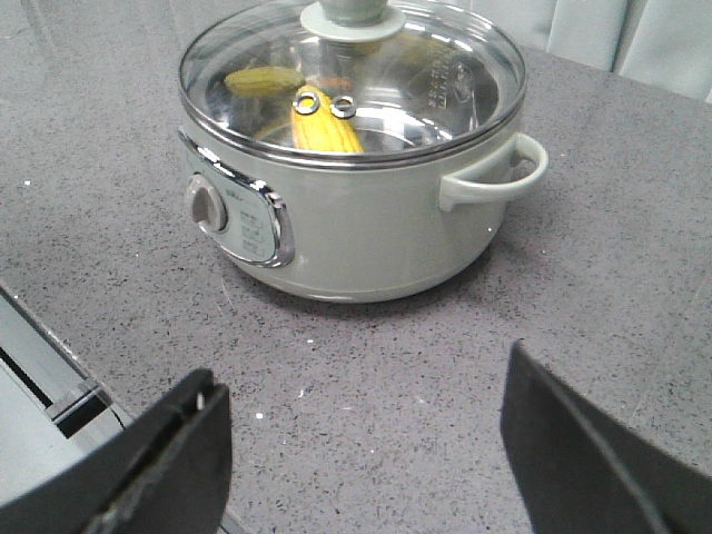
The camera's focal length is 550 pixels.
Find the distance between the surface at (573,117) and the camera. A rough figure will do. 23 inches
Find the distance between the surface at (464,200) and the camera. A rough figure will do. 12 inches
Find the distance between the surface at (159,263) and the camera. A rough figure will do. 17 inches
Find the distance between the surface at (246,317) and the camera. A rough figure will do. 16 inches
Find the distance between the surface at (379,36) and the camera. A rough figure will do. 14 inches
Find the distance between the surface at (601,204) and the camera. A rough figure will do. 19 inches
